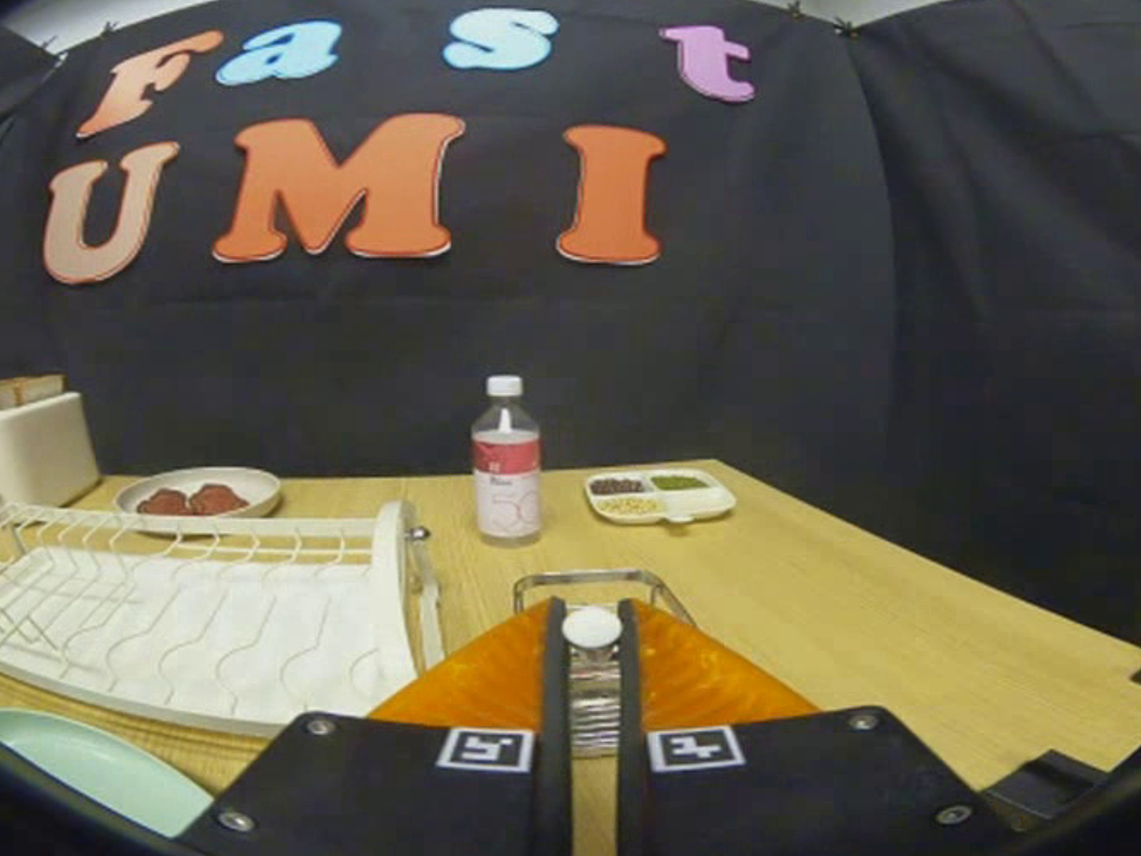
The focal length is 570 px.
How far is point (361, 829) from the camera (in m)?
0.062
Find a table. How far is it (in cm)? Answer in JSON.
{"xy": [919, 631], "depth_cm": 32.1}
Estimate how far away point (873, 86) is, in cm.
65.2
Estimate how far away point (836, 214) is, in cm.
70.0
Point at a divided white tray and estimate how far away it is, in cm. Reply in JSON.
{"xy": [660, 494], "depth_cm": 57.5}
